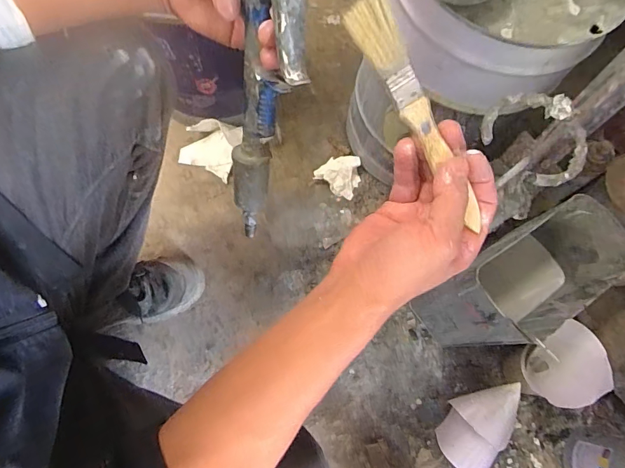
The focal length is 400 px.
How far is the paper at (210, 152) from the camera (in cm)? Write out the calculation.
Endpoints: (241, 127), (223, 183)
Actual span: about 10.7 cm
Span in the image = sqrt((241 - 223)^2 + (183 - 127)^2) = 59 px
Depth = focal length * actual span / span in the image = 400 * 10.7 / 59 = 72.5 cm
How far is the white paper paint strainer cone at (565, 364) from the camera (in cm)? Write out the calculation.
Endpoints: (524, 392), (601, 343)
Actual span: about 13.8 cm
Span in the image = sqrt((601 - 524)^2 + (392 - 343)^2) = 91 px
Depth = focal length * actual span / span in the image = 400 * 13.8 / 91 = 60.7 cm
